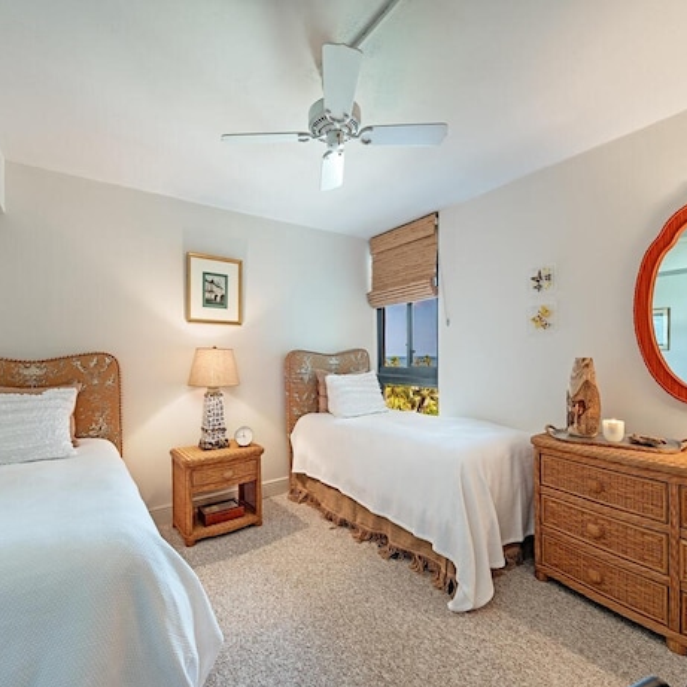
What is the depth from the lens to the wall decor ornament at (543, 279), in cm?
251.8
